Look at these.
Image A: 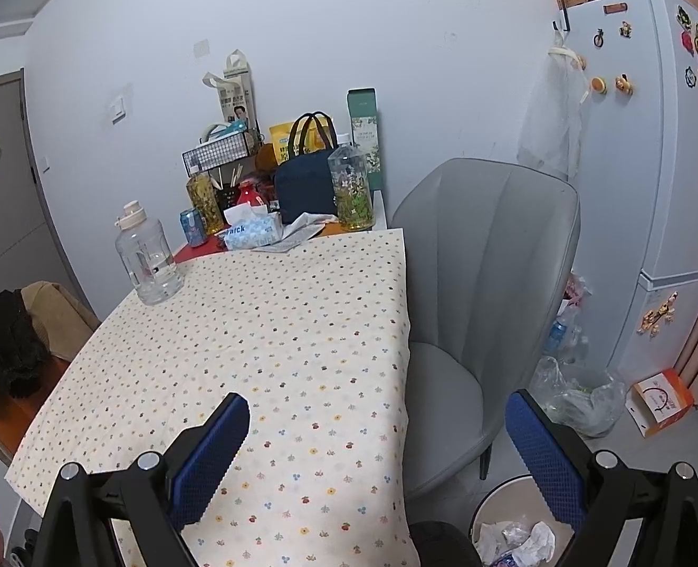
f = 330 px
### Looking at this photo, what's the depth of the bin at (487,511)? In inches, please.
about 19.1 inches

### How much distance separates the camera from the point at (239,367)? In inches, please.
about 16.6 inches

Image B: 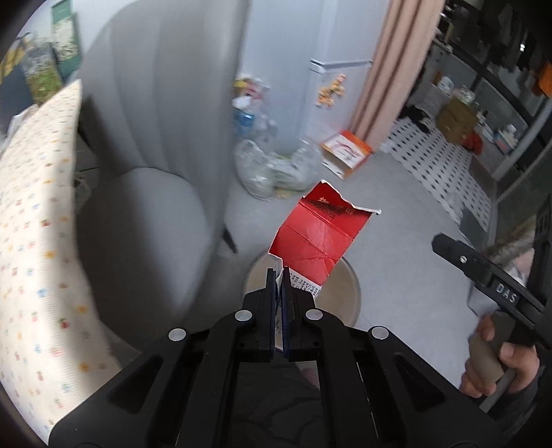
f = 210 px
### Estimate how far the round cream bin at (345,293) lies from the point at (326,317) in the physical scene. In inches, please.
about 16.5 inches

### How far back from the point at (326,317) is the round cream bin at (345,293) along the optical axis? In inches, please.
about 14.7 inches

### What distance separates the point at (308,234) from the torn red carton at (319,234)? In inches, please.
about 0.3 inches

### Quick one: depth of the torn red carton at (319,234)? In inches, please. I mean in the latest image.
about 5.5 inches

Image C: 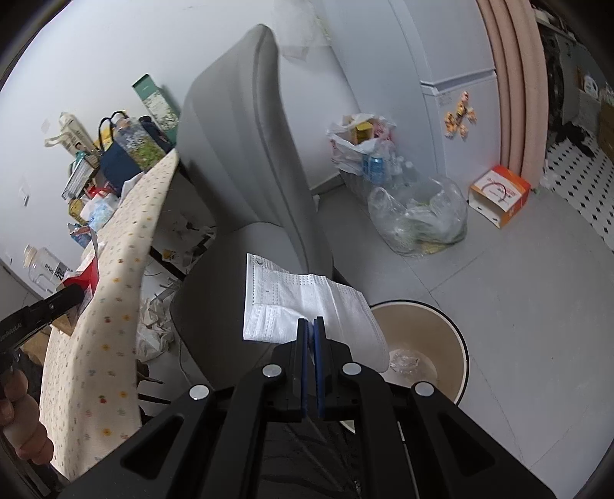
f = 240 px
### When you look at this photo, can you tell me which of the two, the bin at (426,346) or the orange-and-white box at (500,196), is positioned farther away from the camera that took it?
the orange-and-white box

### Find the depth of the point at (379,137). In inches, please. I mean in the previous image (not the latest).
about 41.7 inches

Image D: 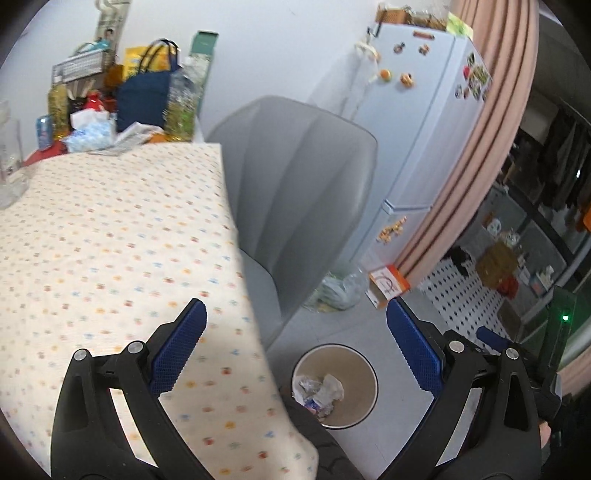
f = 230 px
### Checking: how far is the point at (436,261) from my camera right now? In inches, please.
about 46.5 inches

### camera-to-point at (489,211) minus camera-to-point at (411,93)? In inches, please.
about 46.5 inches

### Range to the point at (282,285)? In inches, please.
about 23.5 inches

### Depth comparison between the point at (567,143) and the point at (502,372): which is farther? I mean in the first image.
the point at (567,143)

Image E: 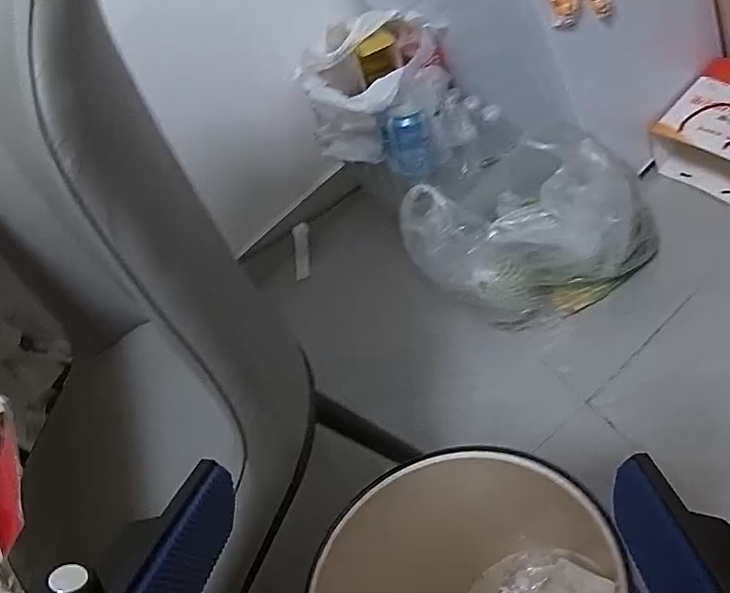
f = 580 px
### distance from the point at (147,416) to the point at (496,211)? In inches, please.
about 22.8 inches

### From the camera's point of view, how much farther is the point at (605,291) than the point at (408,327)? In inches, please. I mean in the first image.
about 14.7 inches

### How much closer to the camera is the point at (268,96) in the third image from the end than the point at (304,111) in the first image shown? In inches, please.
30.3 inches

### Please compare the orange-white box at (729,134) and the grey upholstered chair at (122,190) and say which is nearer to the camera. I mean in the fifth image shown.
the grey upholstered chair

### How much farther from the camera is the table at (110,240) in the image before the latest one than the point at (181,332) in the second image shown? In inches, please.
6.5 inches

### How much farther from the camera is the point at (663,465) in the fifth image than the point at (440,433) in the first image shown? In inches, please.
3.9 inches

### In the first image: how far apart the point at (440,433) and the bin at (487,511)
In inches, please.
about 8.0 inches

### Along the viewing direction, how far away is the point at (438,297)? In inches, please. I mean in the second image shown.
about 32.2 inches

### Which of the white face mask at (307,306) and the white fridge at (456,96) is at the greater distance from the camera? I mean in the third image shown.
the white fridge

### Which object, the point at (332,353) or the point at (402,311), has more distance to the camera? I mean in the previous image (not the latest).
the point at (332,353)

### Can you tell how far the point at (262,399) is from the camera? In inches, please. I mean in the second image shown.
about 7.4 inches

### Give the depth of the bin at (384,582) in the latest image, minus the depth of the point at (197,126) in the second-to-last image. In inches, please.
-7.4 inches

